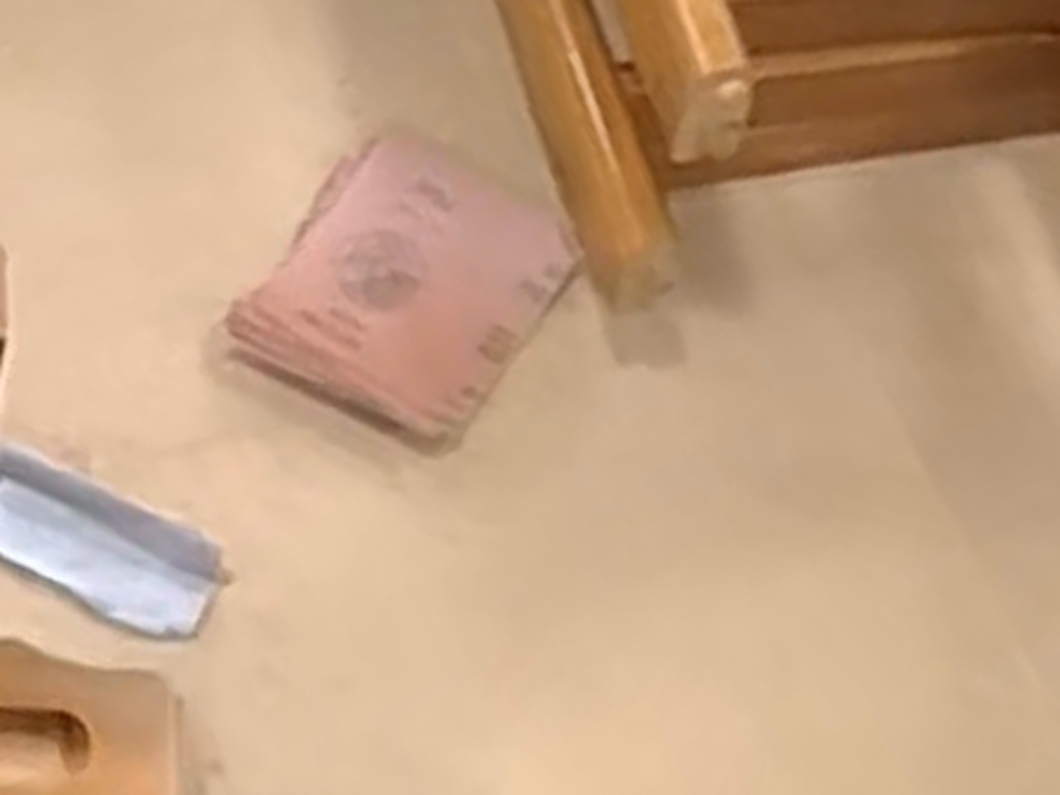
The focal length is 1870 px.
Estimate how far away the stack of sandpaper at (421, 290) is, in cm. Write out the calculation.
Opposite edges: (484, 174), (326, 400)
Physical size ≈ 13.5 cm
Apparent size = √((484 - 326)² + (400 - 174)²) = 276 px
Distance from the camera = focal length × physical size / apparent size = 1870 × 13.5 / 276 = 91.5 cm
